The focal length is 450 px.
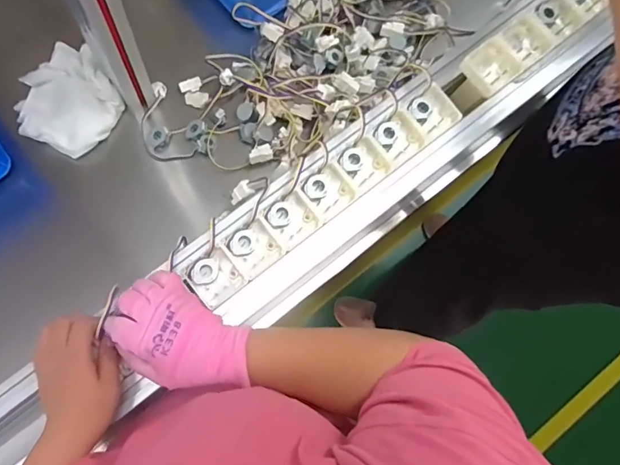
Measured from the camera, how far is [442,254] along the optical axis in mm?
959

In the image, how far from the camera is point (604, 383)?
1427 mm

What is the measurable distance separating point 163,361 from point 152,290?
6.5cm

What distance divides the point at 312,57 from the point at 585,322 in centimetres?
132.0

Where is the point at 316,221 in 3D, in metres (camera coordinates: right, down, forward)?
(0.004, -0.011, 0.491)

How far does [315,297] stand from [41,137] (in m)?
0.912

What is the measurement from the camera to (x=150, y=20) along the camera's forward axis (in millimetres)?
801

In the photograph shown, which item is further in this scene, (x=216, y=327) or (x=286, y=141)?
(x=286, y=141)

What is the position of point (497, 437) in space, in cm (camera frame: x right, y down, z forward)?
(9.4, 10.6, 24.1)

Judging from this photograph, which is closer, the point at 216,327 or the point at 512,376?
the point at 216,327

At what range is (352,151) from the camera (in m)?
0.511

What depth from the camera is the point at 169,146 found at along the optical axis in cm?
64.7

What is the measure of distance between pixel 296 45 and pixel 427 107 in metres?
0.245

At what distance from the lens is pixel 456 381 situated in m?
0.331

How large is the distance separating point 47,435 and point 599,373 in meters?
1.546

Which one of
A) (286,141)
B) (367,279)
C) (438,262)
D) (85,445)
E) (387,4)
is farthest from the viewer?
(367,279)

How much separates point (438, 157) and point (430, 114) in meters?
0.049

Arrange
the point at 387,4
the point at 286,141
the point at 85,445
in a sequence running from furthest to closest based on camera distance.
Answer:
1. the point at 387,4
2. the point at 286,141
3. the point at 85,445

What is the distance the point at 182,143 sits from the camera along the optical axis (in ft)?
2.162

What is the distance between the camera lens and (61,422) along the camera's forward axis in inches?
14.27

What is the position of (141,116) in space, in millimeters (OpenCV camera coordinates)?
(-248, -169, 643)

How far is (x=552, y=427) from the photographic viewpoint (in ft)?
4.502
